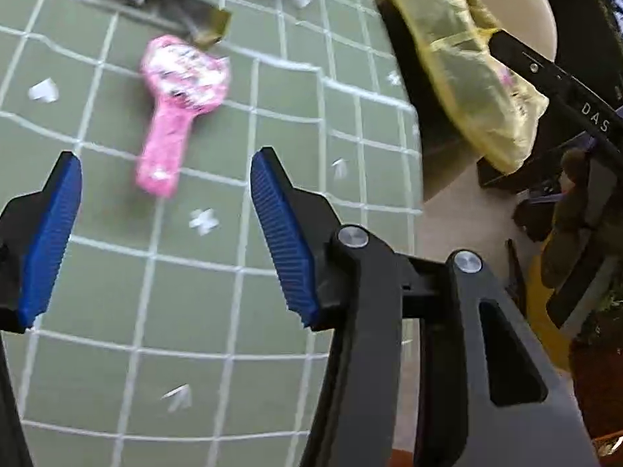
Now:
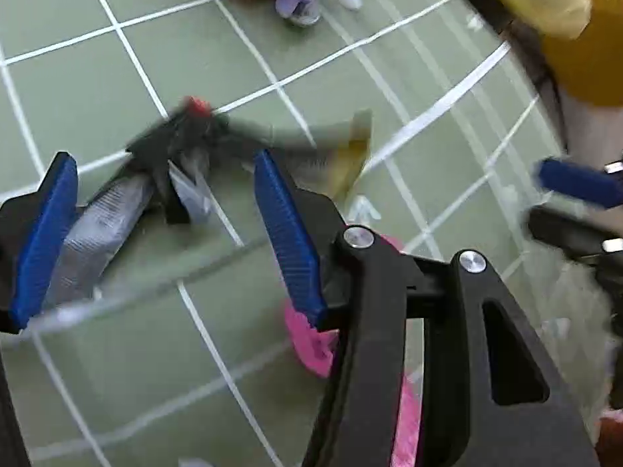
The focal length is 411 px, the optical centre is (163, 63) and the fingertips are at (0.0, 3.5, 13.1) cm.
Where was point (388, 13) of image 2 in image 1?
[322, 23]
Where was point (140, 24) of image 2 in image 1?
out of view
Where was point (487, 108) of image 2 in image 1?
[358, 111]
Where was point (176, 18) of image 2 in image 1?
out of view
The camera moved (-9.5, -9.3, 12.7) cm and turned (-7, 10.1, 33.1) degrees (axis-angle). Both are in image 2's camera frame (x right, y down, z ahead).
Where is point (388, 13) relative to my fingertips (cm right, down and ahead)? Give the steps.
In image 1: (322, 23)
Lens distortion: too large to triangulate
Depth by eye ≈ 19.6 cm
Right of the camera ≈ 12.1 cm
Down from the camera ≈ -2.7 cm
Offset = (right, down, depth) − fingertips = (12.1, -2.7, 19.6) − (0.0, 3.5, 13.1) = (12.1, -6.2, 6.5) cm
Between the fingers? no
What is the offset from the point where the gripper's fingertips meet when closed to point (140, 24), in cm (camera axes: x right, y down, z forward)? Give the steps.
In image 1: out of view, so can't triangulate
Depth by eye ≈ 16.6 cm
Right of the camera = (x − centre x) × depth / focal length = (140 − 163) × 16.6 / 411 = -0.9 cm
Down from the camera = (y − centre y) × depth / focal length = (24 − 63) × 16.6 / 411 = -1.6 cm
Offset = (right, down, depth) − fingertips = (-0.9, -1.6, 16.6) − (0.0, 3.5, 13.1) = (-0.9, -5.1, 3.5) cm
Between the fingers? no
